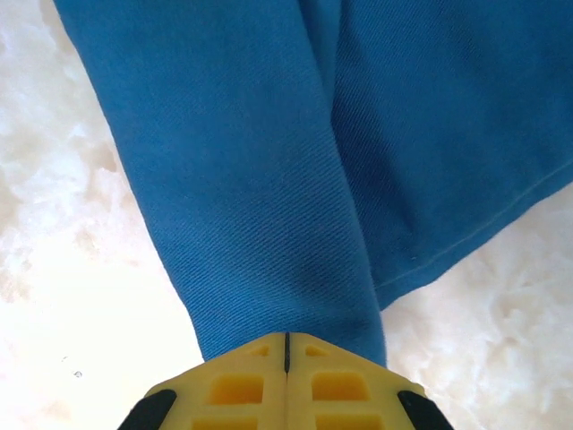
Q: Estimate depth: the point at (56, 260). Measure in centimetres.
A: approximately 17.0cm
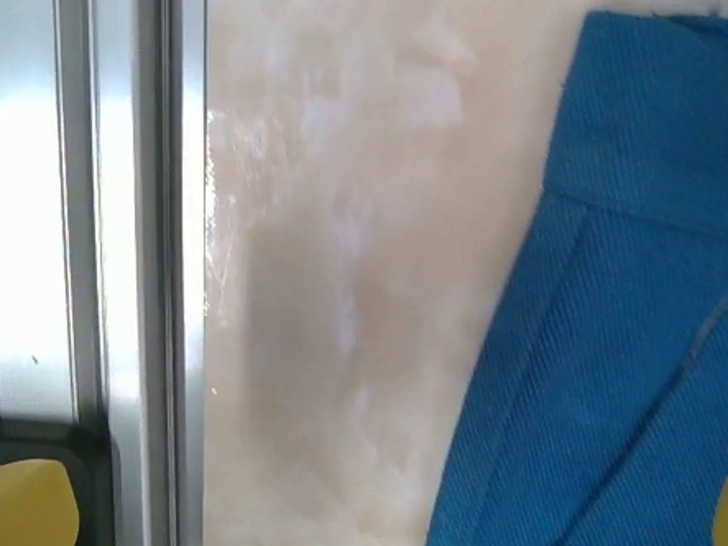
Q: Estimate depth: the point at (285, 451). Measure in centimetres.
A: approximately 17.1cm
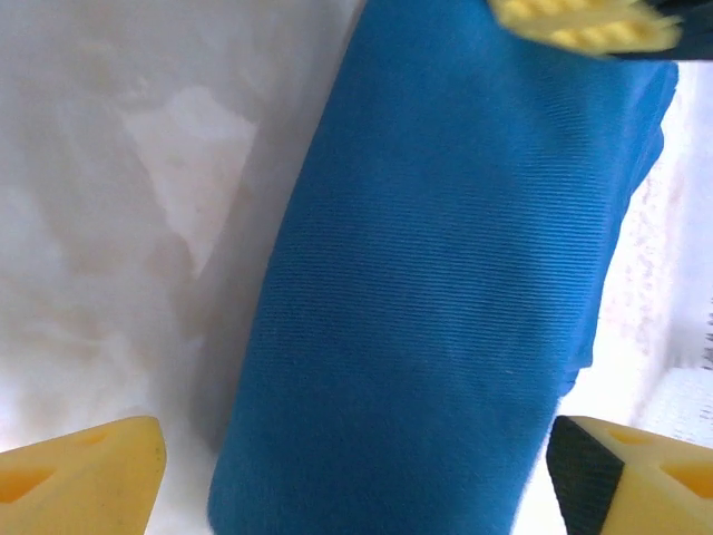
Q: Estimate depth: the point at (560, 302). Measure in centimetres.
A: approximately 12.6cm
